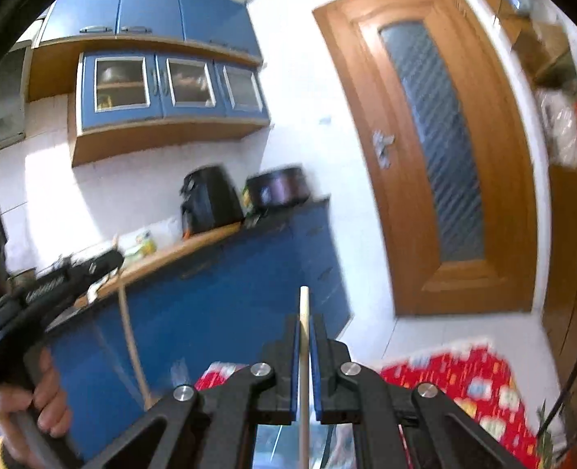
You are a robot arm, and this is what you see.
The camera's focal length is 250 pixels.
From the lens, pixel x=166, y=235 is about 114.3 centimetres away.
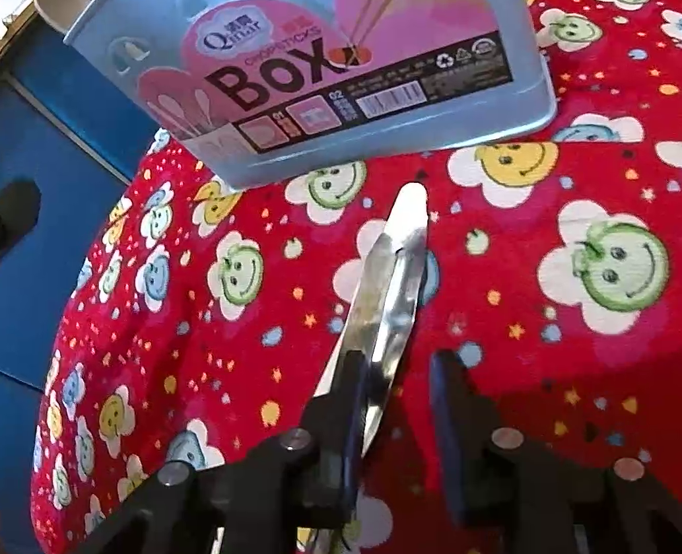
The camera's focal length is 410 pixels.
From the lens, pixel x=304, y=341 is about 14.7 centimetres away.
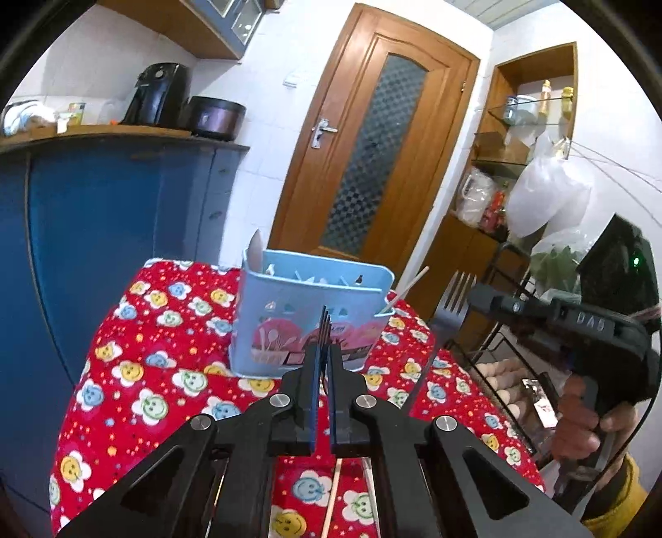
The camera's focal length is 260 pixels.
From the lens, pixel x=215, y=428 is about 6.3 centimetres away.
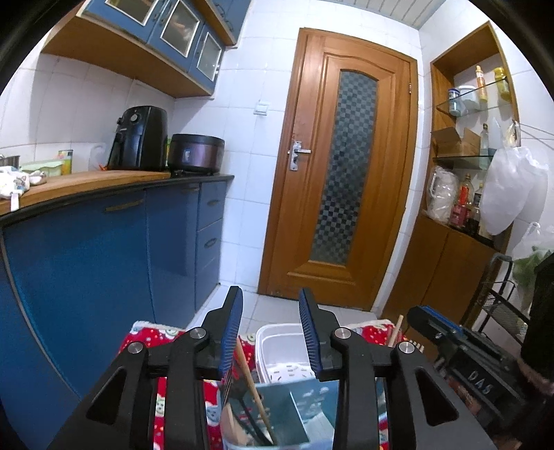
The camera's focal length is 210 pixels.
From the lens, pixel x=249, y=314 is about 128.8 centimetres away.
